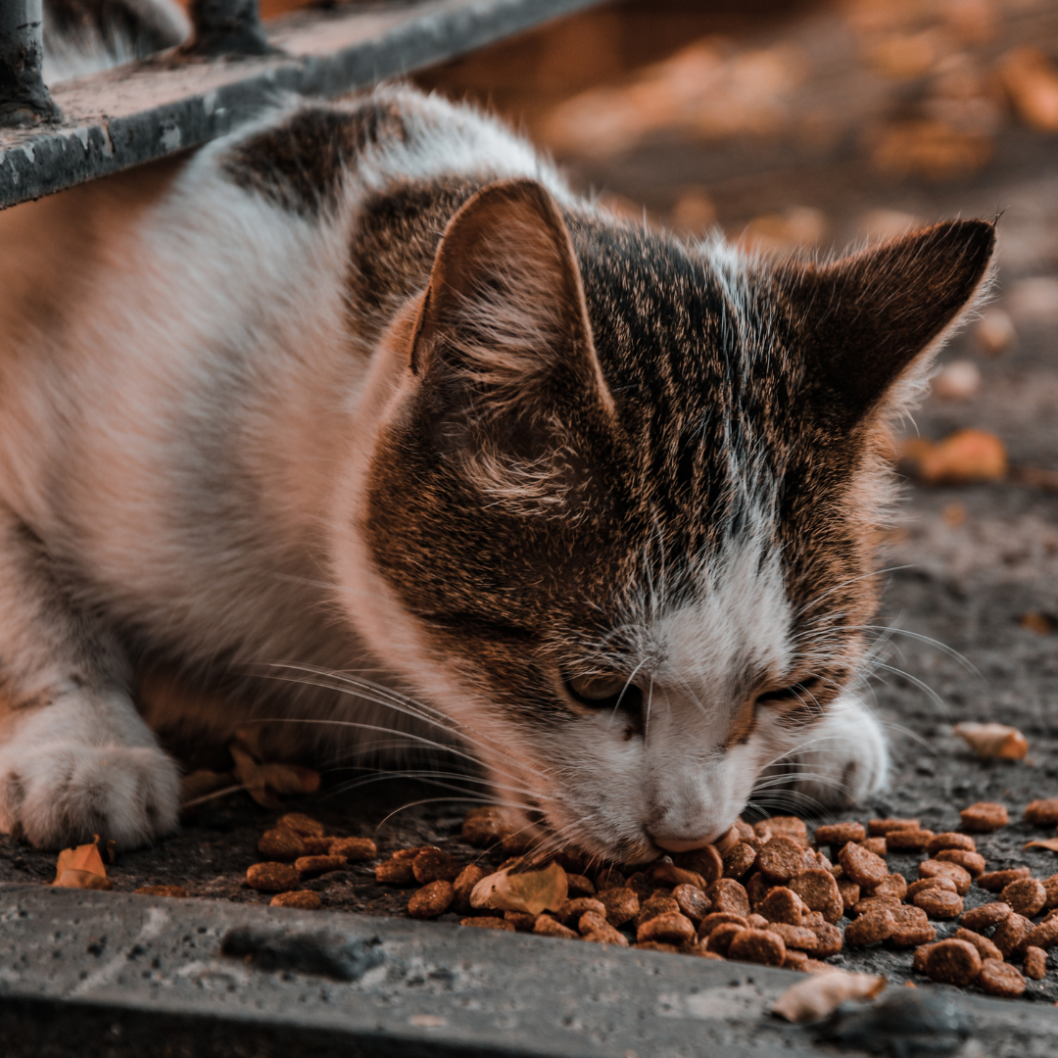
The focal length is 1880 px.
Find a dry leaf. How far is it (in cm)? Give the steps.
Position in the image: (825, 994)
Endpoints: (771, 1010), (884, 978)
Span in pixels = sqrt((884 - 771)^2 + (1010 - 978)^2) = 117 px
Real span: about 2.0 cm
Depth = focal length * real span / span in pixels = 1880 * 2.0 / 117 = 32.1 cm
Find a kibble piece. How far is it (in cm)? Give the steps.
Position in the image: (666, 930)
Endpoints: (636, 933), (693, 928)
Span in pixels = sqrt((693 - 636)^2 + (933 - 928)^2) = 57 px
Real span: about 1.1 cm
Depth = focal length * real span / span in pixels = 1880 * 1.1 / 57 = 36.3 cm
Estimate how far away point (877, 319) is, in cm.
40.1
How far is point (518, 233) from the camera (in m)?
0.36
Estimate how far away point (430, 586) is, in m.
0.39
